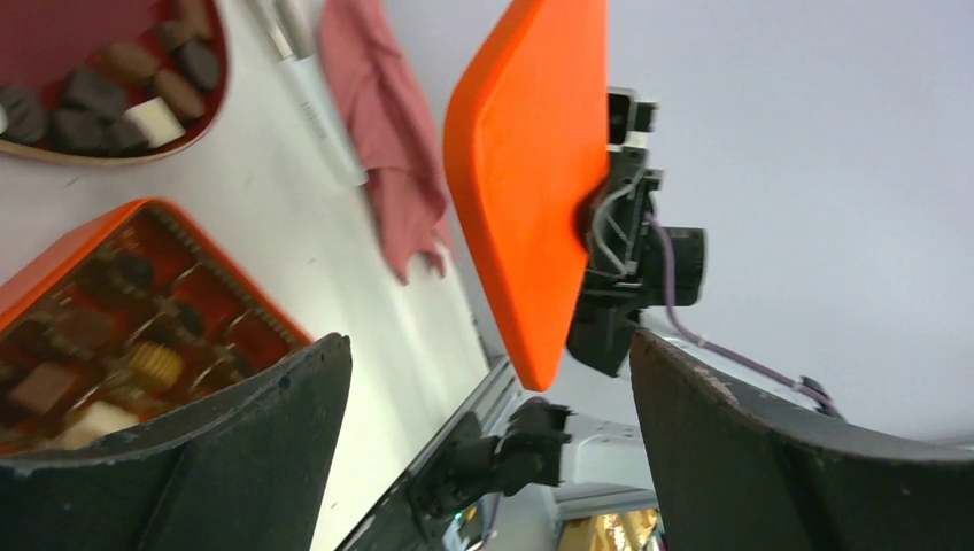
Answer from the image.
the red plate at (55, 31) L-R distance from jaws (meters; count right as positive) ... -0.265
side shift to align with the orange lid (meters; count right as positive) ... 0.015
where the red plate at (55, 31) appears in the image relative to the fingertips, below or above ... above
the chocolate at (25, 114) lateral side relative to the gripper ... left
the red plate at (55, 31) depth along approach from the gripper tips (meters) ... 0.228
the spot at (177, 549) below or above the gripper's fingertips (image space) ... below
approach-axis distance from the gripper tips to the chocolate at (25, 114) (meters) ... 0.154
